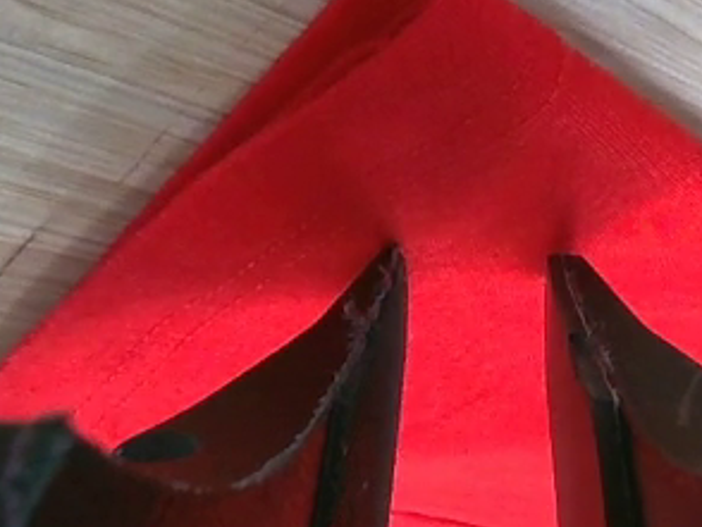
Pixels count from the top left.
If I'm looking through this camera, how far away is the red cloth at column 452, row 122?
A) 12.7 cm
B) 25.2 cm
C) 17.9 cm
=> A
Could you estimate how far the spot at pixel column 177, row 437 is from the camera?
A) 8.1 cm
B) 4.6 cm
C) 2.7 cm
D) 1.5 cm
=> A
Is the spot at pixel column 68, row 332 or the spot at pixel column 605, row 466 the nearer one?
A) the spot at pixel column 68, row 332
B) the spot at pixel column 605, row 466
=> B
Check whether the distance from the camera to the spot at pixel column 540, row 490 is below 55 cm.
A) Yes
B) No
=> A
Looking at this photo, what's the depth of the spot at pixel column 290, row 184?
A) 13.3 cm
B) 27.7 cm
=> A
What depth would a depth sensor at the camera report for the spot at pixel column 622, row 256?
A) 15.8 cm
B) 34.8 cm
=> A
